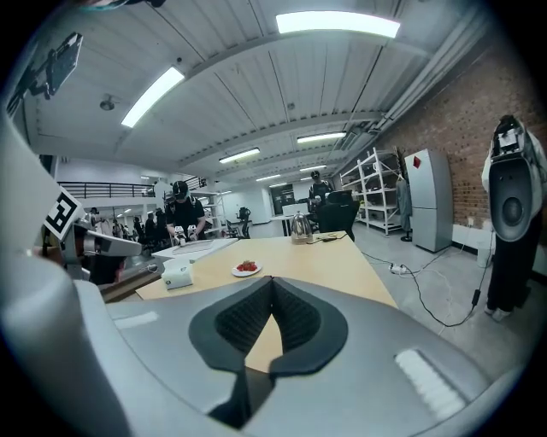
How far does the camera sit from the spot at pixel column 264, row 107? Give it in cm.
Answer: approx. 195 cm
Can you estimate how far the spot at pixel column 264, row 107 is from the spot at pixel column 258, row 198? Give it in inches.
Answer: approx. 143 in
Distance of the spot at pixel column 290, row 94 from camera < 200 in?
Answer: yep
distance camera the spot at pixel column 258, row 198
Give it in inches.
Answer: approx. 209 in
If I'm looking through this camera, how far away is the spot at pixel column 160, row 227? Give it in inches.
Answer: approx. 122 in
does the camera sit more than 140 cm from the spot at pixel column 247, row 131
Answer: yep
